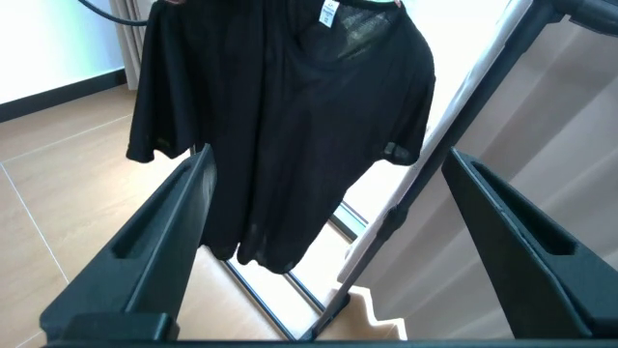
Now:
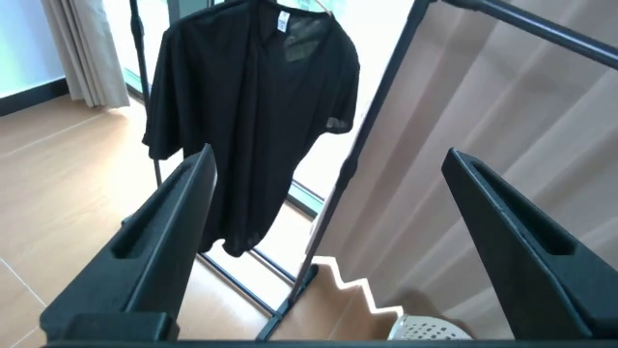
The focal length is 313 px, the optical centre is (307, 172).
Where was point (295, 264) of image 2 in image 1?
[326, 290]
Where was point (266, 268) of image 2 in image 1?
[297, 292]
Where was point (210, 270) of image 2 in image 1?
[236, 284]
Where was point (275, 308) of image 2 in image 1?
[297, 337]
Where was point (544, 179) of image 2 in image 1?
out of view
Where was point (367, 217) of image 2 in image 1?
[412, 257]
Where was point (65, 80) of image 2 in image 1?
[124, 71]
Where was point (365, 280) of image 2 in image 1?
[401, 320]
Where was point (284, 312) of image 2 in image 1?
[306, 344]
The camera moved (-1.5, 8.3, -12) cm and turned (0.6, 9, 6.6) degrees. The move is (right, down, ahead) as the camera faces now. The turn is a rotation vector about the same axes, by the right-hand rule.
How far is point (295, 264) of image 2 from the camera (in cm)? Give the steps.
In image 1: (326, 290)
Lens distortion: small
Without the rotation = (326, 290) rotated by (-0.6, -9, -6.6) degrees = (291, 294)
Parallax in y = 294 - 264 = 30 px
Pixels from centre = 294 - 172 = 122 px
Depth = (focal length × move down - pixels from centre × move ahead) / parallax = (313 × 8.3 - 122 × (-12)) / 30 = (2597.9 - (-1464)) / 30 = 4061.9 / 30 = 135.4 cm
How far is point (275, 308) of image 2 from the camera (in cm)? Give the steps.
In image 1: (297, 337)
Lens distortion: small
Without the rotation = (297, 337) rotated by (-0.6, -9, -6.6) degrees = (267, 346)
Parallax in y = 346 - 308 = 38 px
Pixels from centre = 346 - 172 = 174 px
Depth = (focal length × move down - pixels from centre × move ahead) / parallax = (313 × 8.3 - 174 × (-12)) / 38 = (2597.9 - (-2088)) / 38 = 4685.9 / 38 = 123.3 cm
